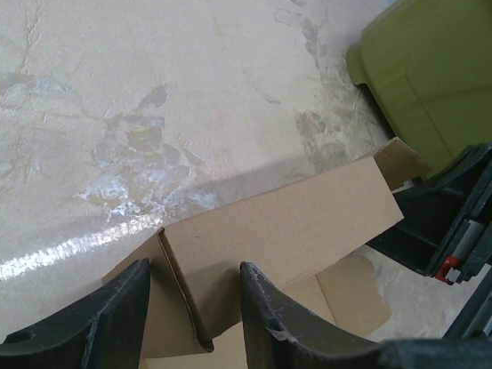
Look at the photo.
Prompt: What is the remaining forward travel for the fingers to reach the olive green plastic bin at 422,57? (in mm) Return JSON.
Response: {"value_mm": 292}

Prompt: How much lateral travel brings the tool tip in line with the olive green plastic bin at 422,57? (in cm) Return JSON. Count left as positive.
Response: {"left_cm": -23.8}

